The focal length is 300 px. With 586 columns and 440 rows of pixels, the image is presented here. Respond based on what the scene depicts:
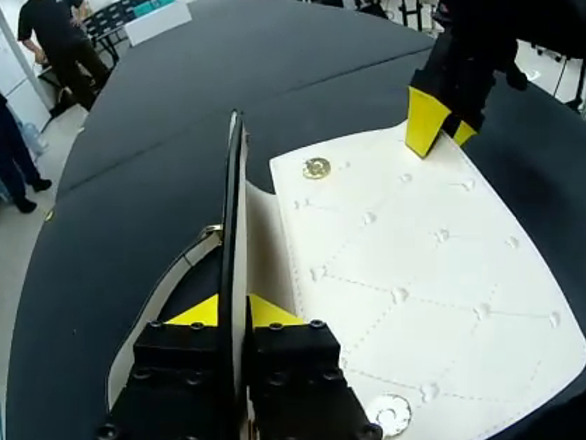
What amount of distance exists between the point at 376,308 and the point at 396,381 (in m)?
0.04

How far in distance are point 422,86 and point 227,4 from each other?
4.716 ft

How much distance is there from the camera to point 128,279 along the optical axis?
221mm

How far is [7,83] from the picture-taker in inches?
95.61

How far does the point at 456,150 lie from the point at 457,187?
0.03 m

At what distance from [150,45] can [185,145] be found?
89.4 cm

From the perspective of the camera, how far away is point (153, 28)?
106.4cm

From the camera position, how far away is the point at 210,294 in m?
0.20

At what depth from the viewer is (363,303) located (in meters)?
0.14

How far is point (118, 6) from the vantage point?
318.1 cm

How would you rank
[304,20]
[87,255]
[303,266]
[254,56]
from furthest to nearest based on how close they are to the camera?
[304,20]
[254,56]
[87,255]
[303,266]

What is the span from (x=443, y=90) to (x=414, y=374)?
0.16 metres

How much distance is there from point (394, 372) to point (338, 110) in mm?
280

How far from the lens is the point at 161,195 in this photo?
0.28 metres

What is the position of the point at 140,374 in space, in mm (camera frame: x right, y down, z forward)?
(-39, 44, 65)

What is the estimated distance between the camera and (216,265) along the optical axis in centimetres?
21.7

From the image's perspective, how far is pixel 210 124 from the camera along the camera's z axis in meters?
0.36

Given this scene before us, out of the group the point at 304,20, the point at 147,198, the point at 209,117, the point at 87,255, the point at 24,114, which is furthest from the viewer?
the point at 24,114

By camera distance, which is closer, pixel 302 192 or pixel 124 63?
pixel 302 192

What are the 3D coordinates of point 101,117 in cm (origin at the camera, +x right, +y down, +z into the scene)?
(-39.4, -21.3, 49.8)

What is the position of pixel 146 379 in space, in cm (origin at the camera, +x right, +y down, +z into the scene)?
(-3.6, 4.4, 6.4)

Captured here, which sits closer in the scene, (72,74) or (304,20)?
(304,20)
